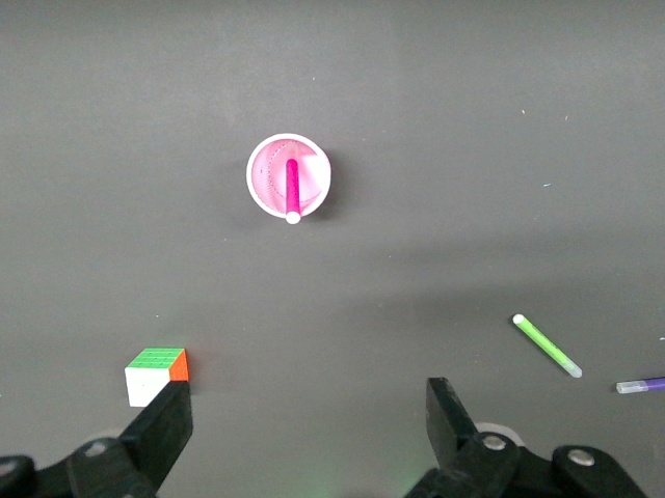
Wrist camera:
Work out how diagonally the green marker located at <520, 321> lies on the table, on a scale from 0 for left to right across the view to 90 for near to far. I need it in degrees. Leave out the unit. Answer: 42
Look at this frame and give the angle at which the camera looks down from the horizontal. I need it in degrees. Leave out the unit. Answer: 76
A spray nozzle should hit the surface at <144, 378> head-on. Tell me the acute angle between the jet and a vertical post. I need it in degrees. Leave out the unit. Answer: 3
